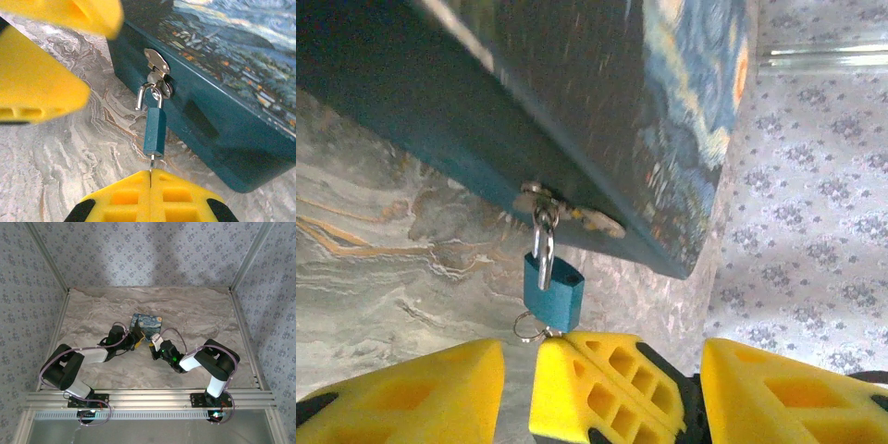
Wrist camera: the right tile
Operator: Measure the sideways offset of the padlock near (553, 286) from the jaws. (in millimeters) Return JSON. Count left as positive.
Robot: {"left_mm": 17}
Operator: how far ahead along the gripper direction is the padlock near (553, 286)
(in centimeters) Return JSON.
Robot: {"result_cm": 3.7}
